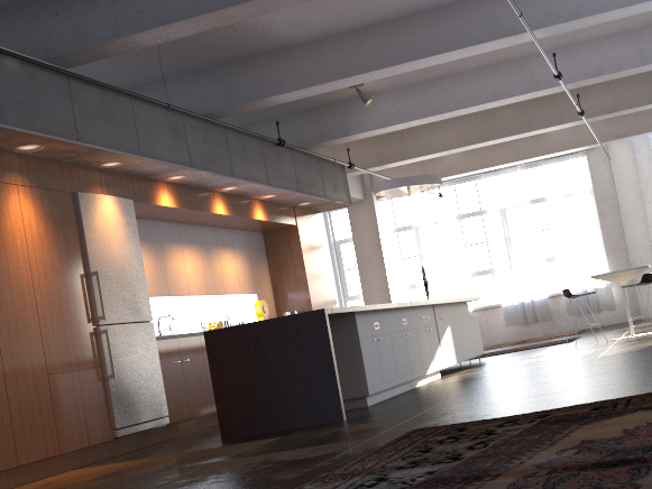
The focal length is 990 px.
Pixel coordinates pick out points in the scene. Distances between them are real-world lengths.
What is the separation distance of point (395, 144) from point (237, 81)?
580 centimetres

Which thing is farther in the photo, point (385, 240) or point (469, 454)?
point (385, 240)

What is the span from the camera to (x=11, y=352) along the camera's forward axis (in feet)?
26.6

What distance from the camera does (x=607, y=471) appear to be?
11.1 feet

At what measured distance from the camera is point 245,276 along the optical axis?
1378 centimetres

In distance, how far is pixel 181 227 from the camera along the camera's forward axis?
1235cm

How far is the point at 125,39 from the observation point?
8.58 meters

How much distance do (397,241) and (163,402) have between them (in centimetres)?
1314

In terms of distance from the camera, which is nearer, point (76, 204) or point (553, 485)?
point (553, 485)

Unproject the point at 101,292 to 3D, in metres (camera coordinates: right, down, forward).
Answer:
(-2.03, 0.44, 9.28)

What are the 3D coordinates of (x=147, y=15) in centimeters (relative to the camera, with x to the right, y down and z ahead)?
(-146, -189, 844)

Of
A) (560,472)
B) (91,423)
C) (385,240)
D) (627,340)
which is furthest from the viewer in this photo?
(385,240)

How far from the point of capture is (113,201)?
985 cm

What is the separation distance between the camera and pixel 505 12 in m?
10.3

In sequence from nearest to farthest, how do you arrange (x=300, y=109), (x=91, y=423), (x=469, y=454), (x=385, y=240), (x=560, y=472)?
(x=560, y=472)
(x=469, y=454)
(x=91, y=423)
(x=300, y=109)
(x=385, y=240)

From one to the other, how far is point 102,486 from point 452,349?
6.95 metres

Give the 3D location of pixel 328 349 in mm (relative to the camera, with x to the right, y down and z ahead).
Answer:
(23, 885, 8383)

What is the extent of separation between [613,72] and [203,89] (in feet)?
17.3

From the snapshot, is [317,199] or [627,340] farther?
[317,199]

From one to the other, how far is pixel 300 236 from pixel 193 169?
13.2ft

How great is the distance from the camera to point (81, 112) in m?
8.84

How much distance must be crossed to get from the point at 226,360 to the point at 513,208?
13936 mm

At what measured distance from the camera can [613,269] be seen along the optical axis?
20779 mm
